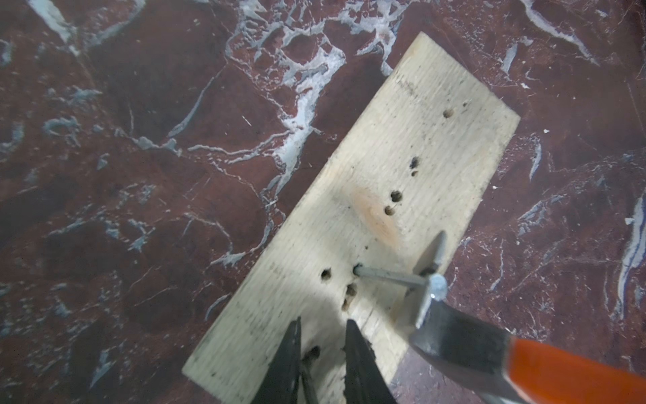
Which way and how far, horizontally and vertically, to line the fingers up with the leaning nail at column 388, row 276?
Right by 2.8 cm; up by 1.8 cm

Figure out the distance from the fingertips to the wooden board at column 401, row 147.
Around 9.2 cm

Looking down the gripper's axis, how far ahead of the tips is the leaning nail at column 388, row 276?
Around 1.0 cm

